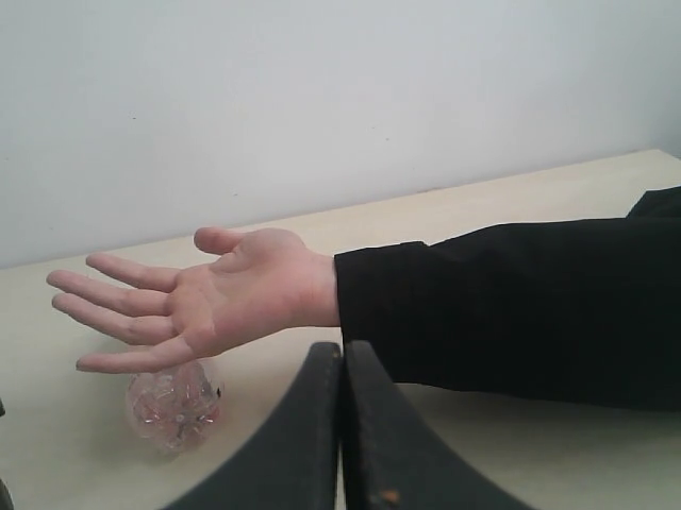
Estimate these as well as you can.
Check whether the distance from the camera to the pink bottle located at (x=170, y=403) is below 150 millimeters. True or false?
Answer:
false
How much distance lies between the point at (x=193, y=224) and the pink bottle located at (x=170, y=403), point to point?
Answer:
375 millimeters
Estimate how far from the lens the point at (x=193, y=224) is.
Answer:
704 millimeters
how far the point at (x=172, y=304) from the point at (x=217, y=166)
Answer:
355 millimeters
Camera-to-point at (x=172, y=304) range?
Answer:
328 millimeters
